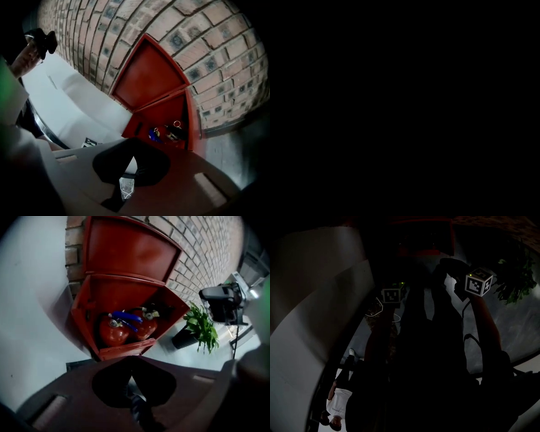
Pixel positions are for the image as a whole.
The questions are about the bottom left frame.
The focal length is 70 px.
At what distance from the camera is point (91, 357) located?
0.384 meters

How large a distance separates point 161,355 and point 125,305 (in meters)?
0.715

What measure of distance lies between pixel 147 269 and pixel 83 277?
24.8 centimetres

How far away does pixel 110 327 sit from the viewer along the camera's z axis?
0.251 meters

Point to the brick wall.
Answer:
(205,249)

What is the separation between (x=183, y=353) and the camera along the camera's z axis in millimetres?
880

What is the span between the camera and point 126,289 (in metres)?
0.267

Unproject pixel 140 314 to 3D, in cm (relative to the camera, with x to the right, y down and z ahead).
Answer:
(2.3, -4.2, 30.5)

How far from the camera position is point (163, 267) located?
246mm

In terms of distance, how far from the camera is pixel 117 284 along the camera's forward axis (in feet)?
0.781

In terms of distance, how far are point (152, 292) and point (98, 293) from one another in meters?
0.256

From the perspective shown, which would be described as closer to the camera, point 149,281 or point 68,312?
point 68,312

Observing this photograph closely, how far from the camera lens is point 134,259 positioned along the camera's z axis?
0.191 metres

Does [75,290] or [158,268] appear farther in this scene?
[158,268]

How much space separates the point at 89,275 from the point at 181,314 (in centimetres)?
35.3

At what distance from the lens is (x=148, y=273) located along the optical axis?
25.0 cm

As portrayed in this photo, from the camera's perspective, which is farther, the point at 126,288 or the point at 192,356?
the point at 192,356

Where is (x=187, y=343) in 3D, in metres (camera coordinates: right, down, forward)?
(0.628, 0.230, 0.693)
